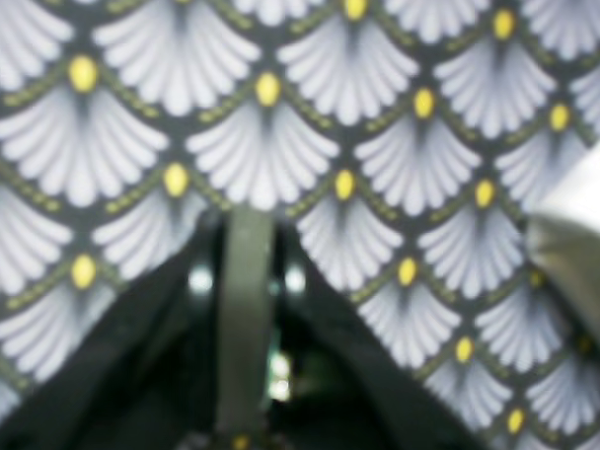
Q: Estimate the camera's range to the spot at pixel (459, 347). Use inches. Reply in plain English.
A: The camera is separated from the spot at pixel (459, 347) by 5.3 inches.
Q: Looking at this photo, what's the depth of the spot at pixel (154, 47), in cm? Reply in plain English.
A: The spot at pixel (154, 47) is at a depth of 10.9 centimeters.
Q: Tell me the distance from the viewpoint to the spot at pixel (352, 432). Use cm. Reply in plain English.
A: The camera sees the spot at pixel (352, 432) at a depth of 7.3 centimeters.
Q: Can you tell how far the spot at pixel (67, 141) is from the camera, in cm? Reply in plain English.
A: In camera coordinates, the spot at pixel (67, 141) has a depth of 10.3 centimeters.
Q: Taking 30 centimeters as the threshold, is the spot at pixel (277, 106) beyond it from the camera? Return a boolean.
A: false
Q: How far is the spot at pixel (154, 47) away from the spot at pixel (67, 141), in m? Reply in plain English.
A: As the crow flies, the spot at pixel (154, 47) to the spot at pixel (67, 141) is 0.026 meters.
